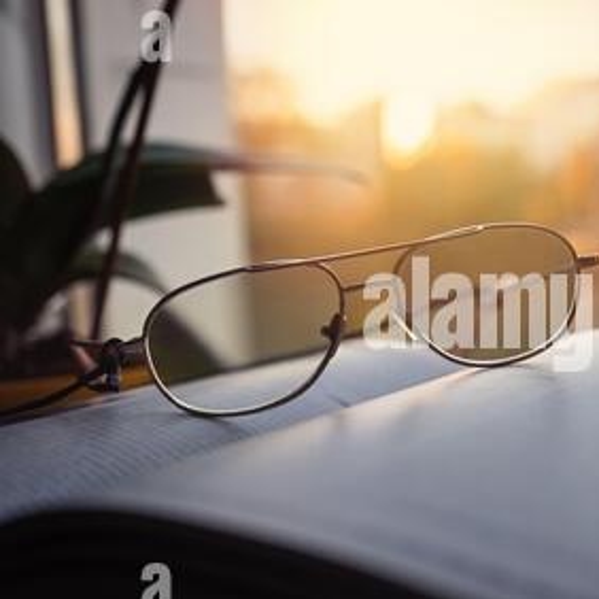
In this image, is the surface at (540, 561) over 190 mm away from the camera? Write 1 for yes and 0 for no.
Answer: 1
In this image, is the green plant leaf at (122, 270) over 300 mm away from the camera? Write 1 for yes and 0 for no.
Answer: 1
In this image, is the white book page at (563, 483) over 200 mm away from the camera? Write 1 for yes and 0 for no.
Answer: 1
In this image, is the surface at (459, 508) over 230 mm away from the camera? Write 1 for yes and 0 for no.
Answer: 1
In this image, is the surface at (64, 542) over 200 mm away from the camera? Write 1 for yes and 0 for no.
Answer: 1
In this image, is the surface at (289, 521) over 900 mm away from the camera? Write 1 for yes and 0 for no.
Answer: 0
